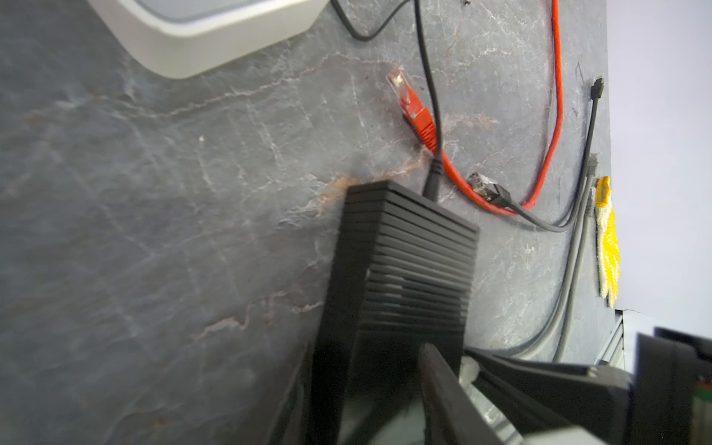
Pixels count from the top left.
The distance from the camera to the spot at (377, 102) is 12 cm.
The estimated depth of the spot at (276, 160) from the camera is 9 cm.
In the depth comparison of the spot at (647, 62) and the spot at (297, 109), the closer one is the spot at (297, 109).
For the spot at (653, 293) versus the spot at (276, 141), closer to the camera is the spot at (276, 141).
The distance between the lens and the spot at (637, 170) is 53 cm.
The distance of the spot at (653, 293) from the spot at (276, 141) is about 80 cm.
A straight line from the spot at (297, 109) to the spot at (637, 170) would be 74 cm long.
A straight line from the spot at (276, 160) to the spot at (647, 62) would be 79 cm long.
